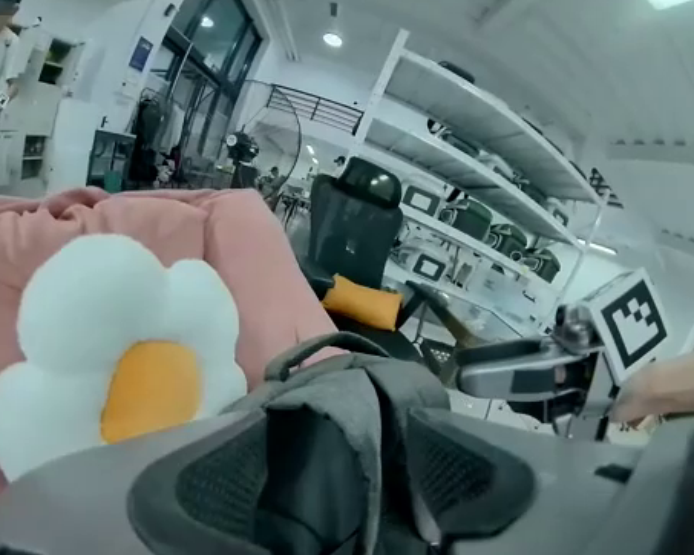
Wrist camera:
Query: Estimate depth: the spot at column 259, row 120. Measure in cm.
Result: 645.1cm.
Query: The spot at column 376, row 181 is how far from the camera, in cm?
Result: 110.6cm.
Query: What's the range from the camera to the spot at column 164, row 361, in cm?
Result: 20.3cm.
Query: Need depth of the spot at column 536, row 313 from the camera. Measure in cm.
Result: 167.9cm.
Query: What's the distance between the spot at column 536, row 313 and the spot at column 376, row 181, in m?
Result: 1.786m.
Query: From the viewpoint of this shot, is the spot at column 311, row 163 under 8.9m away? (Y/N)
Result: Y.
